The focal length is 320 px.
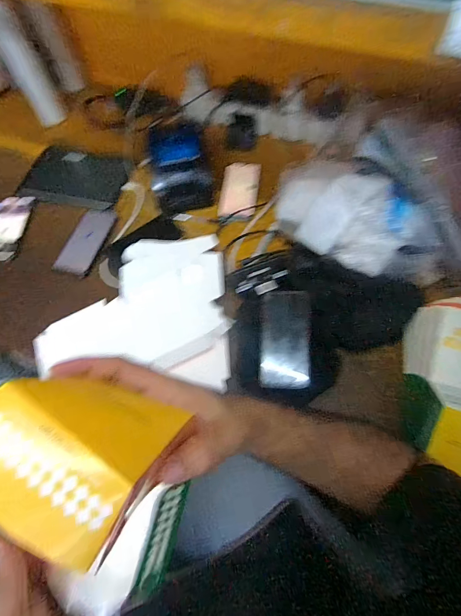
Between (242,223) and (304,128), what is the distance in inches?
11.56

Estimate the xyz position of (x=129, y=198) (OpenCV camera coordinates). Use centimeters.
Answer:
(-22.9, -24.8, 73.0)

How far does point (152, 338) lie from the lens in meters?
0.57

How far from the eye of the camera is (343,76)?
2.123 ft

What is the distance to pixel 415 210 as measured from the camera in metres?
0.48

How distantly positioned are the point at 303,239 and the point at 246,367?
0.801 feet

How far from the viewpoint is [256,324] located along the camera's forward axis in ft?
1.87

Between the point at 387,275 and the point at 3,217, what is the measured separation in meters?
0.78

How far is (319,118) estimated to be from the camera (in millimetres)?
721

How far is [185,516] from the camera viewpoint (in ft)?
1.32

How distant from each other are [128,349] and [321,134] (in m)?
0.63

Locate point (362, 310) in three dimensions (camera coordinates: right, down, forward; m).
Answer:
(0.223, 0.004, 0.543)

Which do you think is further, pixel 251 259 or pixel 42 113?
pixel 42 113

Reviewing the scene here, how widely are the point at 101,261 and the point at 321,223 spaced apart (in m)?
0.44

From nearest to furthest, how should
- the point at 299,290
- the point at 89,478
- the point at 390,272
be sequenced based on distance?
1. the point at 89,478
2. the point at 390,272
3. the point at 299,290

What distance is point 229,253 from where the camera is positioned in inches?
26.02

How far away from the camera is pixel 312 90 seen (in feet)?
2.31

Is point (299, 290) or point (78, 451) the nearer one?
point (78, 451)

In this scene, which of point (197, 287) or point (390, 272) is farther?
point (197, 287)

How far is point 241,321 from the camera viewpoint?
57.6cm

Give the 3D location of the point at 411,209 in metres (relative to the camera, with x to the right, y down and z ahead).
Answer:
(0.271, -0.147, 0.482)

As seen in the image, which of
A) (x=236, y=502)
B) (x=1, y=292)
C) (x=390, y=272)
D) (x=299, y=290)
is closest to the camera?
(x=236, y=502)

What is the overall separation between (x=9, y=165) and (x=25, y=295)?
44.2cm
